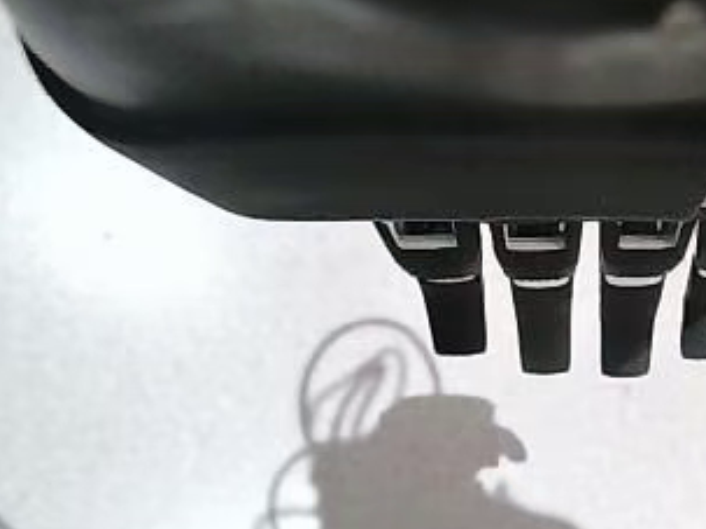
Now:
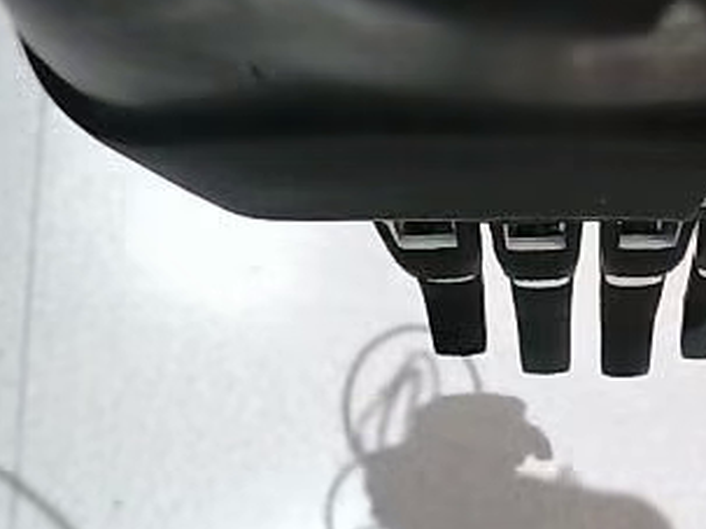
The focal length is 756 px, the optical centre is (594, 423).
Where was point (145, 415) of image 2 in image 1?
out of view
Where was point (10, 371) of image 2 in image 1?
out of view
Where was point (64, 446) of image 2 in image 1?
out of view
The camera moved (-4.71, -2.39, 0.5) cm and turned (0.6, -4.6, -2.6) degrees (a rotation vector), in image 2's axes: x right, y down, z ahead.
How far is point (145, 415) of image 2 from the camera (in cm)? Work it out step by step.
In image 1: out of view, so can't triangulate
Depth: about 53.9 cm
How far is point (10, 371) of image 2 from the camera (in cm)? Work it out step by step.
In image 1: out of view, so can't triangulate
Depth: about 52.4 cm
